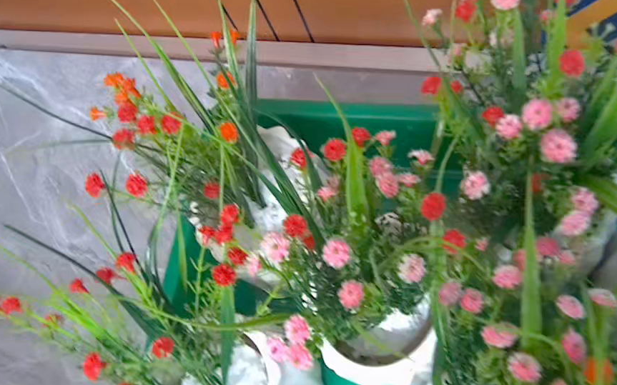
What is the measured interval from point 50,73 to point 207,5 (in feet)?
0.578

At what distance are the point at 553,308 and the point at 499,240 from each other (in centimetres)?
3.4

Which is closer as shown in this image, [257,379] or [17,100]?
[257,379]

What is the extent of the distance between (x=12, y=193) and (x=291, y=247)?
1.282 feet

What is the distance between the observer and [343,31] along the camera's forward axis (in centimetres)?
45.4

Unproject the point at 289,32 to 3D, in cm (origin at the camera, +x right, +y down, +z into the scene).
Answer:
(-1.3, -13.5, 47.8)

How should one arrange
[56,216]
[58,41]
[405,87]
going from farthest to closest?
[58,41] → [56,216] → [405,87]

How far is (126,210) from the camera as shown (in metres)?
0.442

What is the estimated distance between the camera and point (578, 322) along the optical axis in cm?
15.9

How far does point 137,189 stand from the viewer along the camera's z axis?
231 millimetres

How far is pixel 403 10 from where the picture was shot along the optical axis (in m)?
0.408

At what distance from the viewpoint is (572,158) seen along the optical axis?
166mm

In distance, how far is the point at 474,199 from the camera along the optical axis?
0.199 meters

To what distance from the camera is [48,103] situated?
52.3cm

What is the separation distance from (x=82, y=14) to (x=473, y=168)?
1.582 ft

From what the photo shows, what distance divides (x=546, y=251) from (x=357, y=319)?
80mm

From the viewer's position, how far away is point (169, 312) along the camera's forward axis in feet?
0.782

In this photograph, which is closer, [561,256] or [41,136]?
[561,256]

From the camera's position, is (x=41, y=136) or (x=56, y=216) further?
(x=41, y=136)

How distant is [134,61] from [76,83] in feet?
0.200

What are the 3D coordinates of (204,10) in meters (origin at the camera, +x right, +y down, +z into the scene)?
(-0.089, -0.152, 0.490)

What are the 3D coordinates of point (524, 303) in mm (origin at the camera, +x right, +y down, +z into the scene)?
(79, 37, 161)

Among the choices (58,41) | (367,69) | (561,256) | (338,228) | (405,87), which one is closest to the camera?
(561,256)
